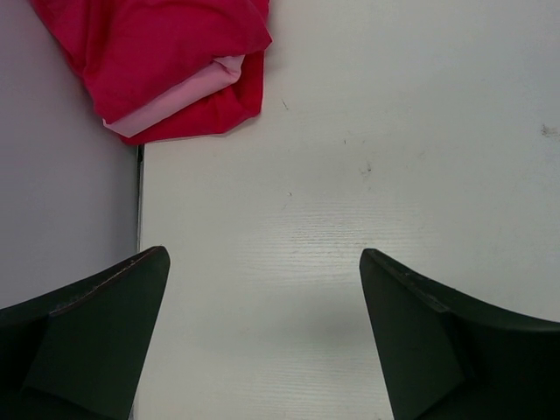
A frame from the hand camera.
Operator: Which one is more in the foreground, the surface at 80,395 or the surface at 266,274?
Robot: surface at 80,395
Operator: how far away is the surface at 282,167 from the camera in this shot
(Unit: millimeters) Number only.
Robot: 416
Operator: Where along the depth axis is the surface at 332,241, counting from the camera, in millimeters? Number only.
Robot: 390
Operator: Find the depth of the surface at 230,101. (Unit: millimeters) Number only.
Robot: 404
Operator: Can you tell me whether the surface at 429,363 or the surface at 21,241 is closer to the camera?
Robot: surface at 429,363
